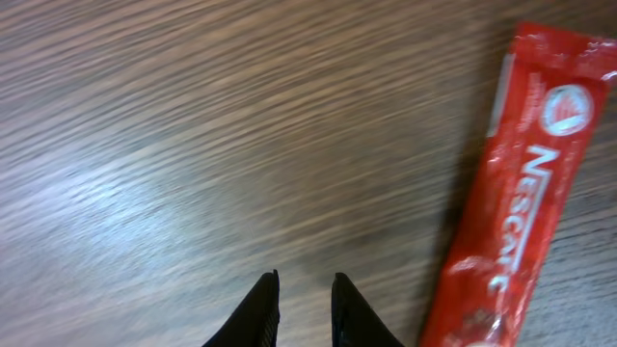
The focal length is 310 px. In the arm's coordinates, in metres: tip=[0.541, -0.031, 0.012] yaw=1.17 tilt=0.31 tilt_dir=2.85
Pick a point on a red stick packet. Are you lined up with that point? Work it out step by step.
Red stick packet: at (560, 63)
Spot straight below the gripper: (307, 257)
Gap right in the image ≈ 0.081 m
Gap up in the image ≈ 0.069 m
Image right, in the arm's axes = (cos(yaw), sin(yaw)) = (cos(1.17), sin(1.17)) = (0.390, 0.921)
Image up, in the arm's axes = (-sin(yaw), cos(yaw)) = (-0.921, 0.390)
Move = gap right * image right + gap up * image up = 0.081 * (0.390, 0.921) + 0.069 * (-0.921, 0.390) = (-0.032, 0.102) m
Target = tip + move = (0.541, -0.031) + (-0.032, 0.102) = (0.509, 0.071) m
Distance to move = sqrt((-0.032)^2 + 0.102^2) = 0.107 m
Lined up (within 0.02 m)? 0.107 >= 0.02, so no
